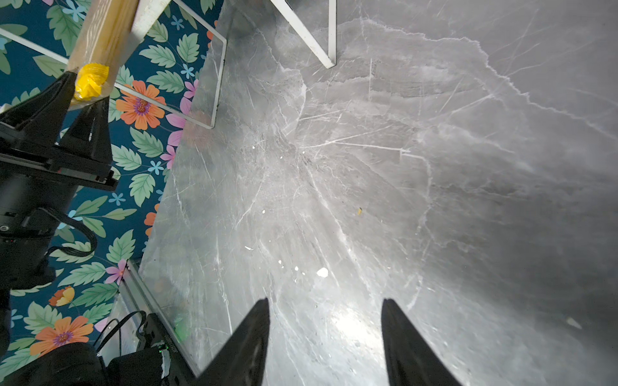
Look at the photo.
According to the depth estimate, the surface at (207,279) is 0.336 m from the camera.
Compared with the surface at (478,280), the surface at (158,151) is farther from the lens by 0.405 m.
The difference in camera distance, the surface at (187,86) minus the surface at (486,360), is 0.443 m.
